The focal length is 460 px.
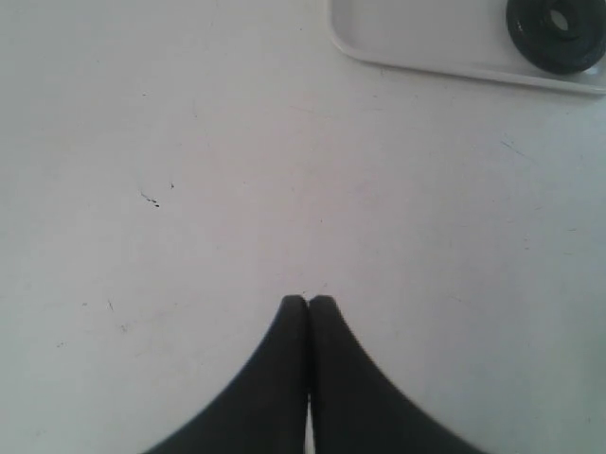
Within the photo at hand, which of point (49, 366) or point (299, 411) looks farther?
point (49, 366)

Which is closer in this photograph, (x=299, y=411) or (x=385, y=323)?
(x=299, y=411)

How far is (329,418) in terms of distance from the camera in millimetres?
68

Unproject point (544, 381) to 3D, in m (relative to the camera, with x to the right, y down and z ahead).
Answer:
(0.170, 0.123, 0.329)

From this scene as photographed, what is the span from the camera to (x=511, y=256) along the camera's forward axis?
0.348 metres

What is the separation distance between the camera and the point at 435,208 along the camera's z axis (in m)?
0.348

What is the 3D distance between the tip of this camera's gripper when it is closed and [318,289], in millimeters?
200

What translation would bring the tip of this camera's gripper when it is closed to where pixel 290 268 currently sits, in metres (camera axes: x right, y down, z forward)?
(-0.009, 0.011, 0.199)

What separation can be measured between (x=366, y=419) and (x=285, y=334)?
0.031 meters

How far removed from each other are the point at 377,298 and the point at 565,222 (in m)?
0.164

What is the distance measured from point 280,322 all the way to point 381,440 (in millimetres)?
43

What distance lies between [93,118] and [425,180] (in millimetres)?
241

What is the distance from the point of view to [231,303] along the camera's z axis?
30.6cm

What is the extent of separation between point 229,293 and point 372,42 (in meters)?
0.222

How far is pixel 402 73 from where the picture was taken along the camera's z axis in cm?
37.1

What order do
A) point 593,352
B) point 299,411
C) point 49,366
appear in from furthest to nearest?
1. point 593,352
2. point 49,366
3. point 299,411

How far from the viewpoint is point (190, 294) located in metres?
0.302

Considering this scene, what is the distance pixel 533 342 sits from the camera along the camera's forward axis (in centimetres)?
33.4

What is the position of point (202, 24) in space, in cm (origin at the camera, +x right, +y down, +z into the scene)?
(-7.4, -13.6, 35.0)

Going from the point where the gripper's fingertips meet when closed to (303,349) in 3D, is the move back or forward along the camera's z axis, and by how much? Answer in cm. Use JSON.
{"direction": "back", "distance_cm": 2.9}

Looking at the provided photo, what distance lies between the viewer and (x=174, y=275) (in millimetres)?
303

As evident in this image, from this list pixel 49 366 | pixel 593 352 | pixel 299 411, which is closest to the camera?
pixel 299 411

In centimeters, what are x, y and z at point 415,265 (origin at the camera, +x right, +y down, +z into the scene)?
(8.1, 4.2, 33.4)

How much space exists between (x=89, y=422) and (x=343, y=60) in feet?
0.984

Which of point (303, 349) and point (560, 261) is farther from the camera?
point (560, 261)

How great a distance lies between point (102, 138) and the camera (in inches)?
12.48

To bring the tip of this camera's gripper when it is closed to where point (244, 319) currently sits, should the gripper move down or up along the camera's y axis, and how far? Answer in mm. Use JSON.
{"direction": "down", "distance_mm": 42}
